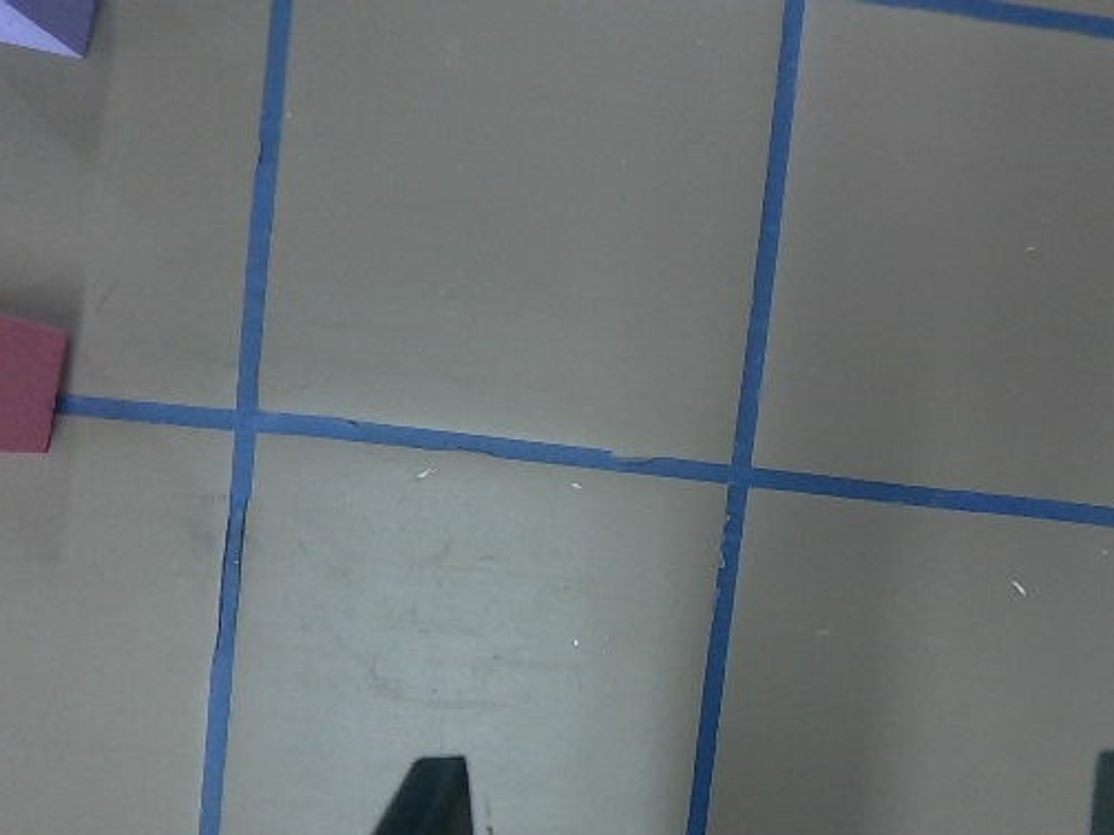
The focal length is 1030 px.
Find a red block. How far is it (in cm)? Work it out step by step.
Pixel: (18, 383)
Edges: (24, 321), (24, 451)
Size in pixels = 451 - 321 = 130 px
True size: about 6.0 cm
Distance = focal length * true size / size in pixels = 1030 * 6.0 / 130 = 47.5 cm
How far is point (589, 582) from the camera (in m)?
0.512
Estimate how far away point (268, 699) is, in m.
0.509
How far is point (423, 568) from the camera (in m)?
0.508
